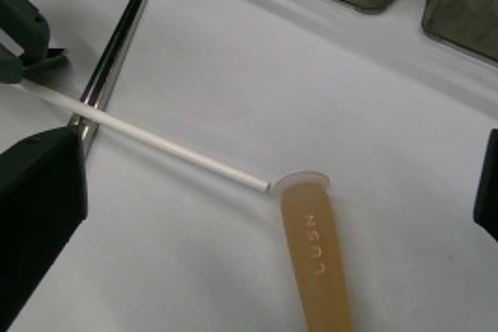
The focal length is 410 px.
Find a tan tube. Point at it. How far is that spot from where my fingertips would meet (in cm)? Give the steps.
Where the fingertips would meet: at (270, 132), depth ~ 11.2 cm
Tan tube: at (301, 189), depth ~ 14.9 cm
Ahead = object depth - fingertip depth = 14.9 - 11.2 = 3.7 cm
Right of the fingertips ~ 1.4 cm
Down from the fingertips ~ 2.3 cm
Straight-line distance = sqrt(ahead**2 + right**2 + down**2) = sqrt(3.7**2 + 1.4**2 + 2.3**2) = 4.6 cm
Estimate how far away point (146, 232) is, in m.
0.160
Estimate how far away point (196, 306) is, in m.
0.138
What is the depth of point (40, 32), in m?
0.186
